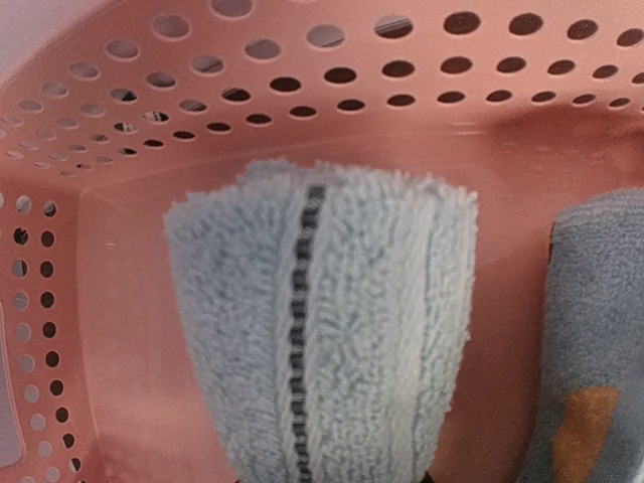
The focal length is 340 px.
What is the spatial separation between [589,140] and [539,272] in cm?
5.3

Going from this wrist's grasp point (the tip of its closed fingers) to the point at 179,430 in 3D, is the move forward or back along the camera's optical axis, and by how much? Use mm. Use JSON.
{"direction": "forward", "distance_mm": 31}

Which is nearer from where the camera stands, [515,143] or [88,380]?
[515,143]

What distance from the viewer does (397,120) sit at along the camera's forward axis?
102mm

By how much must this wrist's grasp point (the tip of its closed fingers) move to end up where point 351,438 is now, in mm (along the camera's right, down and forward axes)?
(3, -17, -34)

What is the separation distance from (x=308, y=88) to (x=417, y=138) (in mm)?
43

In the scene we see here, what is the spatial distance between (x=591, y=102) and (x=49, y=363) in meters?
0.252

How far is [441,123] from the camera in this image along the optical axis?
10.2 cm

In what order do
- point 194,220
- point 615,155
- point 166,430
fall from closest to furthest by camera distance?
1. point 194,220
2. point 615,155
3. point 166,430

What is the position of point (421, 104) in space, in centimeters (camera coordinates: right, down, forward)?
(2.7, -4.4, 9.2)

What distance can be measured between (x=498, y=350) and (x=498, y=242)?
0.119 ft

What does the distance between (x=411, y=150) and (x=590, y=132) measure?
0.069 meters

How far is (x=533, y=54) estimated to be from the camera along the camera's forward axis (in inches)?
2.55

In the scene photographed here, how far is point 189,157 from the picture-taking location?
12.1 centimetres

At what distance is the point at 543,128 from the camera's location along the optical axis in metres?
0.097

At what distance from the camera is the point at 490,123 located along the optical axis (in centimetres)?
9.9

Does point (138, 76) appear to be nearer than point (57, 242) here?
Yes

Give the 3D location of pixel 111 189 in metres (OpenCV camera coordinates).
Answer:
(-0.106, -0.030, 0.138)

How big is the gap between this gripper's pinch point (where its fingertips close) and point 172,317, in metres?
0.079

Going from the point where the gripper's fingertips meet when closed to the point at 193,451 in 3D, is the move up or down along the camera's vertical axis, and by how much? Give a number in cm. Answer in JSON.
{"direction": "down", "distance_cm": 3.4}

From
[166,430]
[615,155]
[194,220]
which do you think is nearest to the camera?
[194,220]

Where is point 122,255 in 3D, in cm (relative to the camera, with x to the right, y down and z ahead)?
(-9.5, 0.1, 13.4)

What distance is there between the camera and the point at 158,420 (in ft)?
0.417

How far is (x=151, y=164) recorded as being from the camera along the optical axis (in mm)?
124

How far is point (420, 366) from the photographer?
2.34 inches

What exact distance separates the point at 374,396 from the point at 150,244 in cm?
11.6
